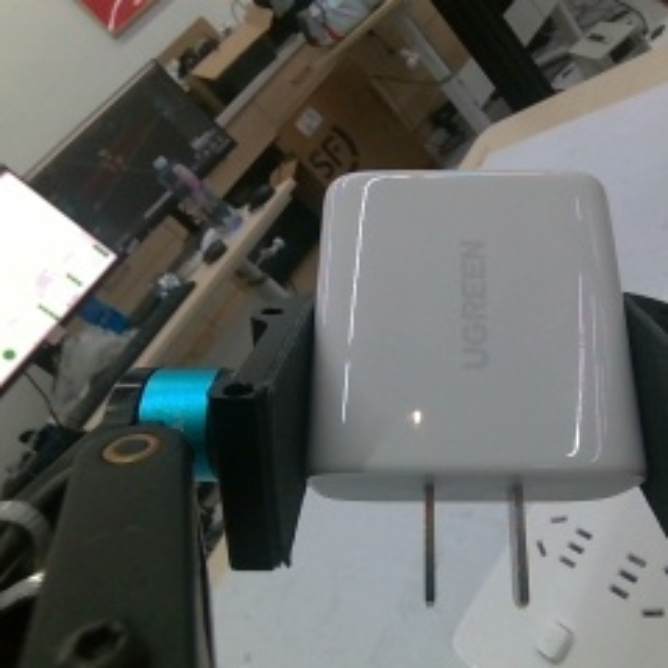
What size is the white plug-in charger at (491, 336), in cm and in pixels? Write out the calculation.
Actual size ≈ 5.1 cm
Endpoints: (315, 336), (624, 336)
Apparent size = 624 - 315 = 309 px
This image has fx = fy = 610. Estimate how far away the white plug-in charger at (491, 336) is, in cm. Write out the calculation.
Depth = focal length × actual size / apparent size = 610 × 5.1 / 309 = 10.1 cm
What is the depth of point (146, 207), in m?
1.729
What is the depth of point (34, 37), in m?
2.989
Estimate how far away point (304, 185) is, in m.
2.698
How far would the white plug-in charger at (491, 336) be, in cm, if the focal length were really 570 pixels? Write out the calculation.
Depth = focal length × actual size / apparent size = 570 × 5.1 / 309 = 9.4 cm
